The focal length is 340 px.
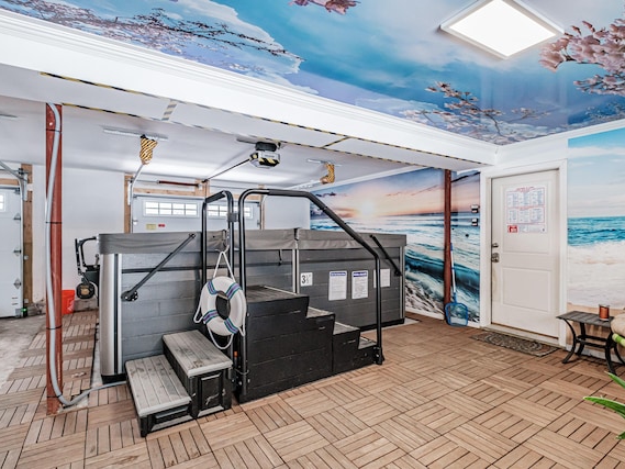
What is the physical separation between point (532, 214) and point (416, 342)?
7.38 feet

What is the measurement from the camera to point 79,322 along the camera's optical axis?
520 centimetres

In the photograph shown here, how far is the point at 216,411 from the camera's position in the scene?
269 cm

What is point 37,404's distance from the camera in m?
2.76

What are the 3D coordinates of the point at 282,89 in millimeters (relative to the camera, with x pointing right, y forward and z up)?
(-255, 2921, 1236)

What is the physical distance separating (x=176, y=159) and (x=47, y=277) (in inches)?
136

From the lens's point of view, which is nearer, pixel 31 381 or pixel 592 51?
pixel 592 51

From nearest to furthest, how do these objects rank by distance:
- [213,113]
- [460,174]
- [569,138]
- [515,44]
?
[515,44]
[213,113]
[569,138]
[460,174]

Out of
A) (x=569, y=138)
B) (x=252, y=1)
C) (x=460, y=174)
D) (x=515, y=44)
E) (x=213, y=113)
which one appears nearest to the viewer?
(x=252, y=1)

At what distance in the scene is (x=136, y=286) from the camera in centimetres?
314

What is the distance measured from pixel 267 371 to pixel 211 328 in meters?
0.61

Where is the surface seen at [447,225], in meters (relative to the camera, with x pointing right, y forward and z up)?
(2.11, 5.39, 0.14)

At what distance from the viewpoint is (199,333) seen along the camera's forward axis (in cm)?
341

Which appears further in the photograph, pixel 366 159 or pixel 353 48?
pixel 366 159

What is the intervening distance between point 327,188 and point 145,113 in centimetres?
585

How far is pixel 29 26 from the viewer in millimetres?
2034

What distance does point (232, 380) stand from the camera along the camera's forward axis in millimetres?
2877

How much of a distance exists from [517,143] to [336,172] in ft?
10.5

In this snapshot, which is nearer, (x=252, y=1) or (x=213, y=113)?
(x=252, y=1)

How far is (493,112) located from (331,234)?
2.25 meters

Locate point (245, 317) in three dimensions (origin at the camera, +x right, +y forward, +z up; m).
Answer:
(-0.55, 2.81, -0.68)

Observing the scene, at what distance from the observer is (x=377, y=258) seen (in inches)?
146

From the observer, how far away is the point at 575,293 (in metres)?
4.05
